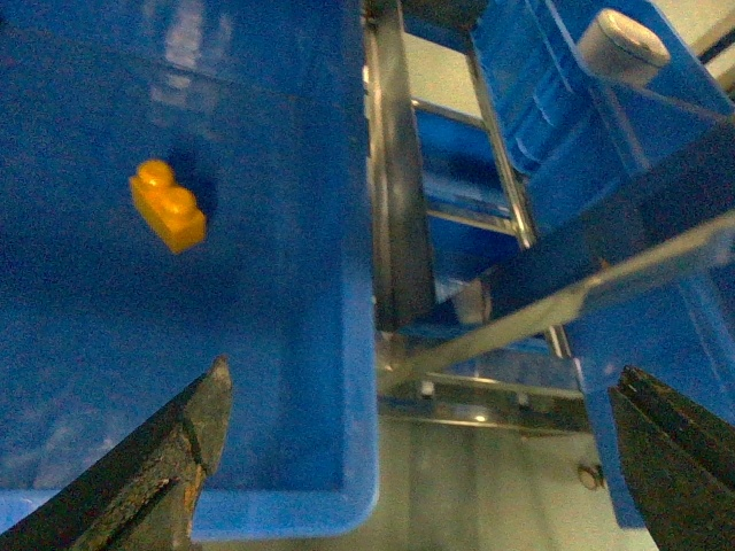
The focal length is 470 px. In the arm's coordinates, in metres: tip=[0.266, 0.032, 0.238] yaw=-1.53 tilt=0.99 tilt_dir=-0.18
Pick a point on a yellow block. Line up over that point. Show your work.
Yellow block: pixel (164, 203)
Spot straight below the gripper: (280, 460)
Gap right in the picture ≈ -0.102 m
Gap up in the picture ≈ 0.189 m
Picture right, in the arm's axes = (cos(yaw), sin(yaw)) = (cos(-1.53), sin(-1.53)) = (0.041, -0.999)
Picture up, in the arm's axes = (-sin(yaw), cos(yaw)) = (0.999, 0.041)
Move = gap right · picture right + gap up · picture up = -0.102 · (0.041, -0.999) + 0.189 · (0.999, 0.041) = (0.185, 0.110) m
New position = tip + move = (0.266, 0.032) + (0.185, 0.110) = (0.451, 0.142) m
Length of the move = √(0.185² + 0.110²) = 0.215 m
Lined up before the move (within 0.02 m)? 0.215 ≥ 0.02, so no
